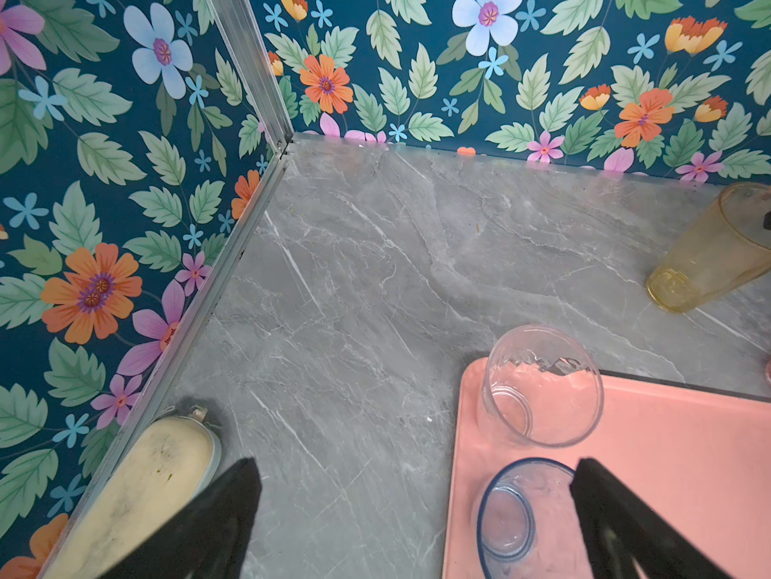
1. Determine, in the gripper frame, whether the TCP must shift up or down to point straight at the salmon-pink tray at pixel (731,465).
down
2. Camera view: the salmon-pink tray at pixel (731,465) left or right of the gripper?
right
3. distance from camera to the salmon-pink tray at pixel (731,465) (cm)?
33.2
